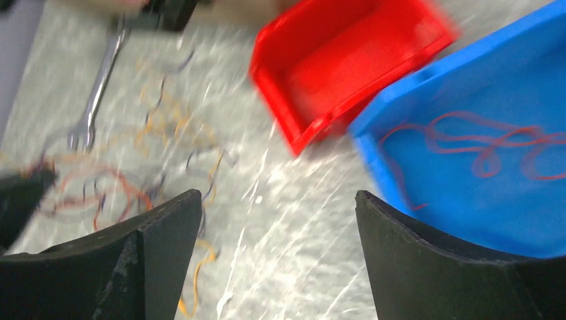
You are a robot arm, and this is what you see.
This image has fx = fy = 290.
Estimate the left/right move needed to align the gripper with the blue bin at pixel x=500, y=80. Roughly is fine. Tell me briefly. -> Probably 8 in to the right.
Is the wrench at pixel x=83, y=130 at a distance of less than 30 in from the tips of the gripper fingers? (Y/N) -> Y
Looking at this frame, how far are the fingertips from the glossy red plastic bin at pixel x=338, y=48? Roughly is fine. Reply in plain English. -> About 10 in from the glossy red plastic bin at pixel x=338, y=48.
how far do the fingers have to go forward to get to the blue bin at pixel x=500, y=80
Roughly is fine. Tell me briefly. -> I'd say 6 in.
